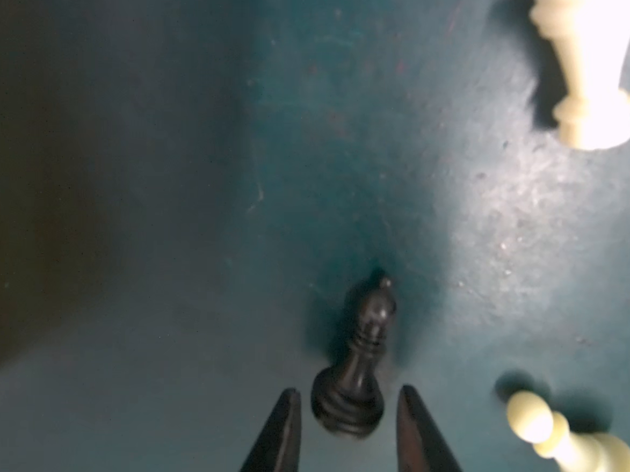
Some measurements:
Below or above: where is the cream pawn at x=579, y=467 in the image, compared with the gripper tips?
Below.
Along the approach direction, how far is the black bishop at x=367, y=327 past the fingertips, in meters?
0.005 m.
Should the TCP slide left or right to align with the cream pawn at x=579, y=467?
Right.
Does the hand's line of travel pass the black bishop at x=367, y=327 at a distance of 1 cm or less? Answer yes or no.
No.
